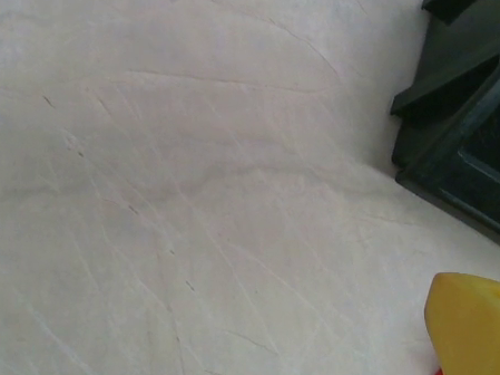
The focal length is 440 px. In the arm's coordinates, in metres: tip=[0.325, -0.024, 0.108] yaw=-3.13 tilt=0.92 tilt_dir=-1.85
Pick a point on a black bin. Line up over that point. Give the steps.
Black bin: pixel (478, 86)
Spot straight below the gripper: (126, 309)
Gap right in the image ≈ 0.139 m
Gap up in the image ≈ 0.089 m
Image right, in the arm's axes = (cos(yaw), sin(yaw)) = (cos(-3.13), sin(-3.13)) = (-1.000, -0.012)
Image up, in the arm's axes = (-sin(yaw), cos(yaw)) = (0.012, -1.000)
Move = gap right * image right + gap up * image up = 0.139 * (-1.000, -0.012) + 0.089 * (0.012, -1.000) = (-0.138, -0.091) m
Target = tip + move = (0.325, -0.024) + (-0.138, -0.091) = (0.187, -0.115) m
Length of the move = sqrt((-0.138)^2 + (-0.091)^2) = 0.165 m
Already lined up (within 0.02 m)? 0.165 >= 0.02, so no
